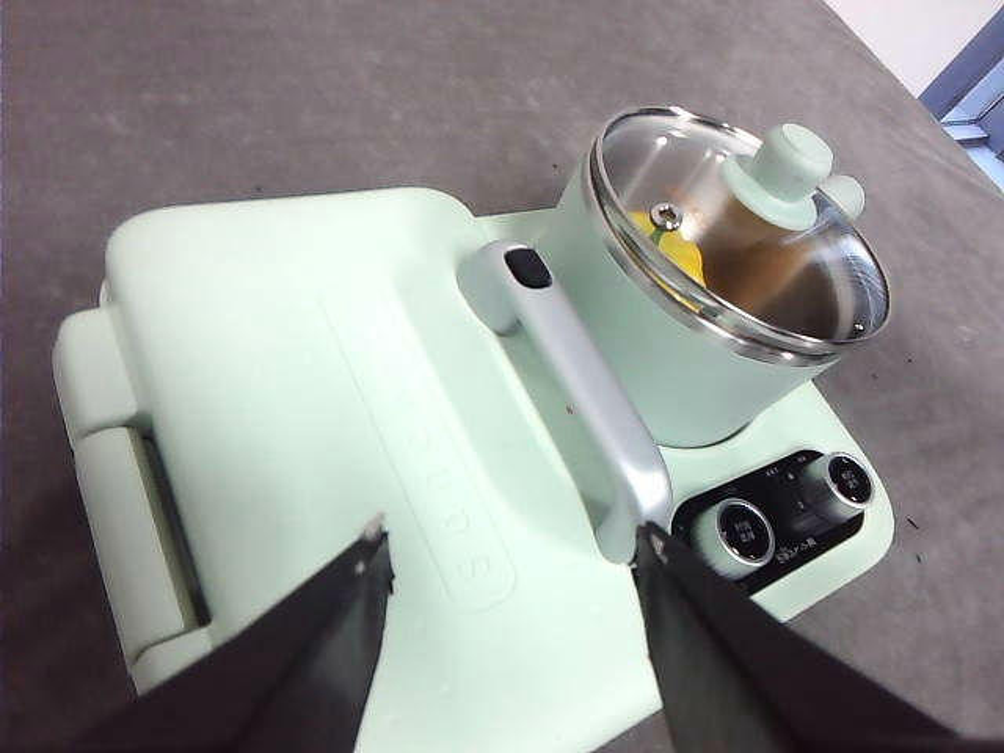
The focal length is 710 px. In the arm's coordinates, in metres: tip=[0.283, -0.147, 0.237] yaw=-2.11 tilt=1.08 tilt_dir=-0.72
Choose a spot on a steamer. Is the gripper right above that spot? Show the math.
Steamer: pixel (659, 353)
Where the gripper would land: (389, 703)
Offset right in the image ≈ 0.097 m
Offset up in the image ≈ 0.143 m
Image right, in the arm's axes = (cos(yaw), sin(yaw)) = (cos(-2.11), sin(-2.11)) = (-0.513, -0.858)
Image up, in the arm's axes = (-sin(yaw), cos(yaw)) = (0.858, -0.513)
Move = offset right × image right + offset up × image up = 0.097 × (-0.513, -0.858) + 0.143 × (0.858, -0.513) = (0.073, -0.157) m
Goal = tip + move = (0.283, -0.147) + (0.073, -0.157) = (0.356, -0.304) m
Length of the move = √(0.073² + (-0.157)²) = 0.173 m
Lined up (within 0.02 m)? 0.173 ≥ 0.02, so no
